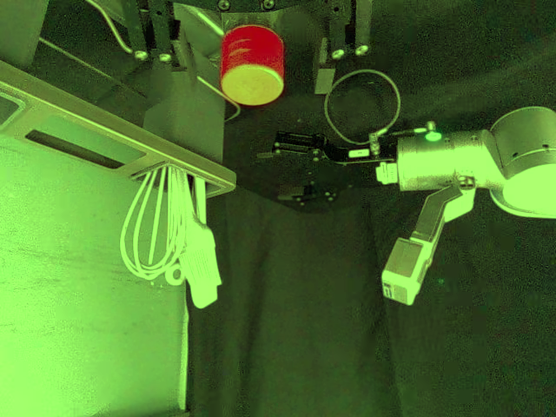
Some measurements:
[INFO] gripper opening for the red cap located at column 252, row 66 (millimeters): 29
